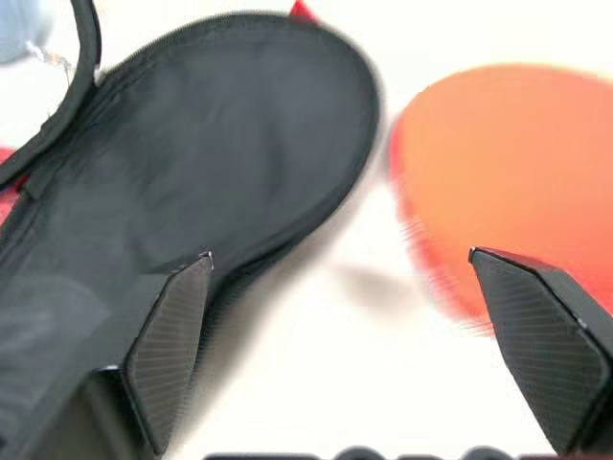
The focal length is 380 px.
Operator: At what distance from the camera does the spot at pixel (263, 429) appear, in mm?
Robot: ~150 mm
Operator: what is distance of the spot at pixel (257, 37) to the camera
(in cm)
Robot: ~24.1 cm
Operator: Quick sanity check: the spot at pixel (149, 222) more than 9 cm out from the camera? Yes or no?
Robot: yes
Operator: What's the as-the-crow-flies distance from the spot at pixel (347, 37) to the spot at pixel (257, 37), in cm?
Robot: ~5.8 cm
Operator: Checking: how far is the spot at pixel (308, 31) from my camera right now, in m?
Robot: ~0.241 m
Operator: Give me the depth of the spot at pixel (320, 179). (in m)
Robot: ~0.193 m
